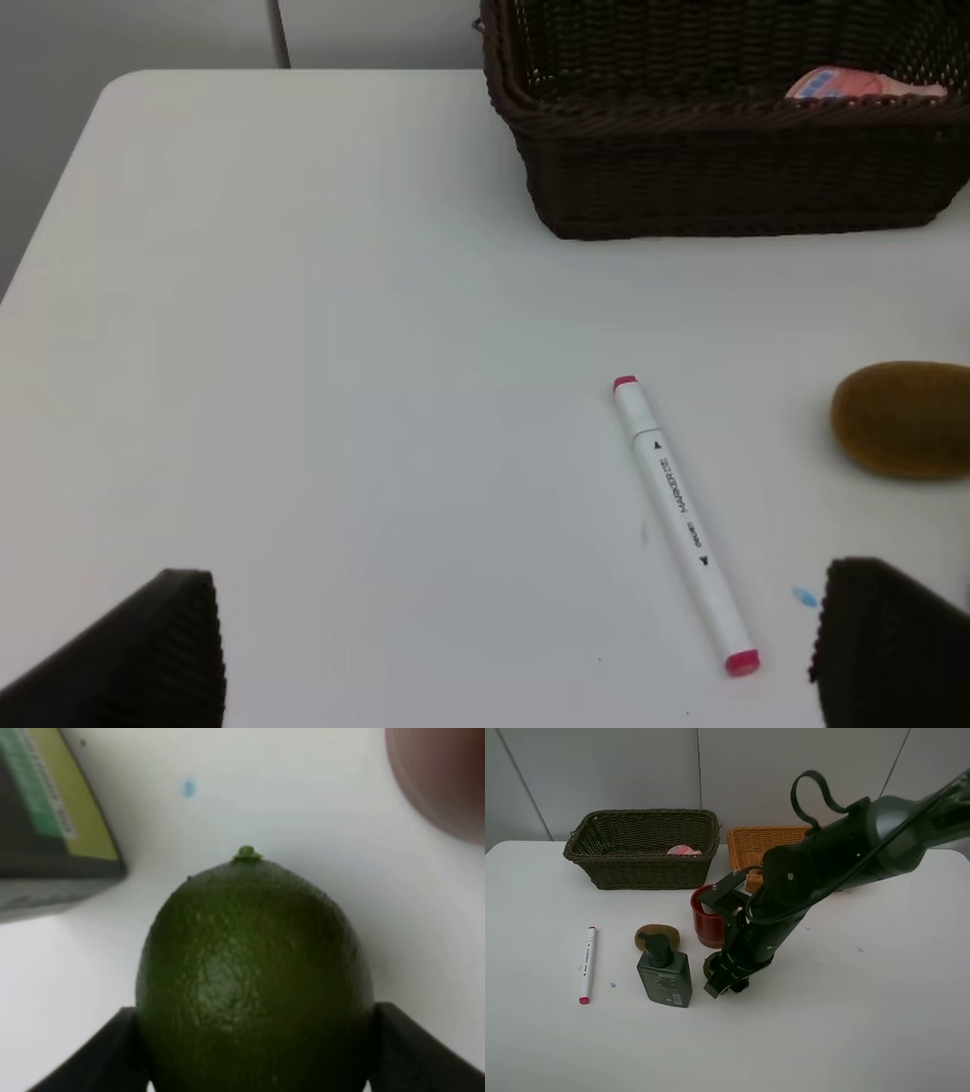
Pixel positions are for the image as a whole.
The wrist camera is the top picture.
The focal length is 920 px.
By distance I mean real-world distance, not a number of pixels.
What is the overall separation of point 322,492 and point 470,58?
16.49 inches

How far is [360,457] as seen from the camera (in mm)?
447

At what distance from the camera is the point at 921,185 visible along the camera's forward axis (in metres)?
0.52

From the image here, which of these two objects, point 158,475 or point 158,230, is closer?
point 158,475

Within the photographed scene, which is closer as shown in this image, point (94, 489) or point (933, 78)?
point (94, 489)

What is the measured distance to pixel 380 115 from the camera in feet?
2.11

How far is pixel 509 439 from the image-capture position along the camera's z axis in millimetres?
453

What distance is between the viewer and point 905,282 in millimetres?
529

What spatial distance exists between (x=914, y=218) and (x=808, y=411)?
0.17 meters

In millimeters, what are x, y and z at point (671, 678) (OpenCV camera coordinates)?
(76, 128, 371)

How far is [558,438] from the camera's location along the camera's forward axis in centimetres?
45.3

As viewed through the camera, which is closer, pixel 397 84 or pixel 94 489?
pixel 94 489

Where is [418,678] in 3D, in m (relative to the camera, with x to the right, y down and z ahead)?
(-0.026, 0.129, 0.373)

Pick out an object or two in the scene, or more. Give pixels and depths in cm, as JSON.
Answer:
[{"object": "marker", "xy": [682, 523], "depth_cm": 40.4}, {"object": "kiwi", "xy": [905, 417], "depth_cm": 42.9}, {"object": "dark basket", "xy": [728, 198], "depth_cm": 52.6}]

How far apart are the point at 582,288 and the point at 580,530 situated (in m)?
0.16

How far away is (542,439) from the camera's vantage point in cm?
45.3

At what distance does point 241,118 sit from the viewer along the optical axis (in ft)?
2.10

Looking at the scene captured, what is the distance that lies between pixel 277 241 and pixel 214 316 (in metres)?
0.07
